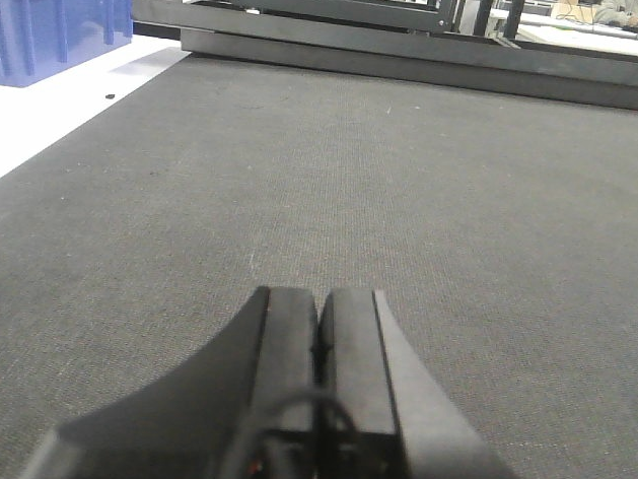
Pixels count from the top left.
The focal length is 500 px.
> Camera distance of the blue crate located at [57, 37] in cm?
about 82.5 cm
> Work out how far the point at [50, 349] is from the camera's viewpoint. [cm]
about 26.9 cm
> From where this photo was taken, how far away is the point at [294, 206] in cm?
about 45.6 cm
